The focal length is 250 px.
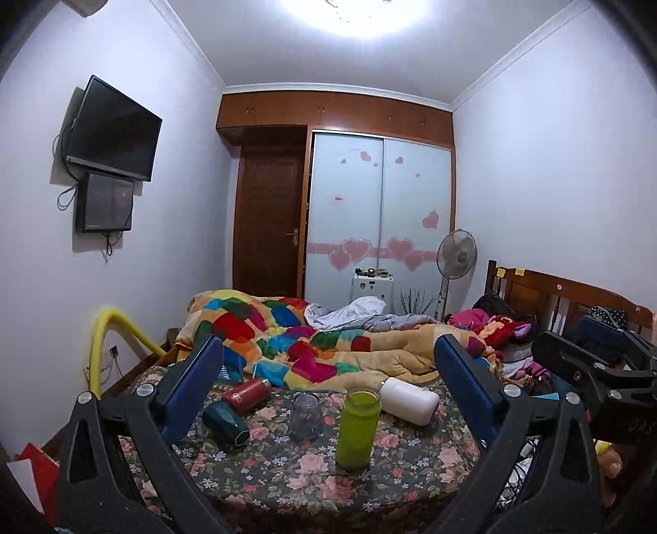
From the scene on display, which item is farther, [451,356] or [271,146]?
[271,146]

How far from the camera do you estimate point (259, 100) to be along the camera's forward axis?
2167 mm

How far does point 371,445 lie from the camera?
13.54 inches

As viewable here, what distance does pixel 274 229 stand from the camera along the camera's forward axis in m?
2.968

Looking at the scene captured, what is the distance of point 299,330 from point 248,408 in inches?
25.14

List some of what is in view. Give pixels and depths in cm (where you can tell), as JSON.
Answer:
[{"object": "clear glass", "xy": [306, 416]}, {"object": "floral-covered table", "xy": [411, 464], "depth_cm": 34.8}, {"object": "red flask", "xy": [245, 390], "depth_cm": 49.8}, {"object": "white cup", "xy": [407, 401], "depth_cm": 46.5}, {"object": "green cup", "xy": [356, 427], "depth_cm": 32.4}, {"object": "patchwork quilt", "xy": [312, 349], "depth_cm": 94.6}]

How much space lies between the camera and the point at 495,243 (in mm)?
1649

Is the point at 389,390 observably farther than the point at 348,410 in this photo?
Yes

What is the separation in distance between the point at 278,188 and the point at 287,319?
82.29 inches

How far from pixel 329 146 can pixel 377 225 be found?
3.009ft

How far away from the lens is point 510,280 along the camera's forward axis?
1385 mm

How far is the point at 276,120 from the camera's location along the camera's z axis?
220.6 centimetres

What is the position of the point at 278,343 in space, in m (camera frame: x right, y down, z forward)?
(-0.219, 0.337, 1.035)

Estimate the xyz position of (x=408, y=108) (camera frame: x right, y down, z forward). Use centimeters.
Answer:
(83.4, -164.3, 220.2)

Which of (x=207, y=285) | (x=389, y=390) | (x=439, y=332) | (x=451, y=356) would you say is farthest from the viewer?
(x=207, y=285)

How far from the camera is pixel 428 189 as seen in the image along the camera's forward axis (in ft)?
7.657

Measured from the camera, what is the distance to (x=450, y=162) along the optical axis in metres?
2.295

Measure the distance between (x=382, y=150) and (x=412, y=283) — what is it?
1.358m
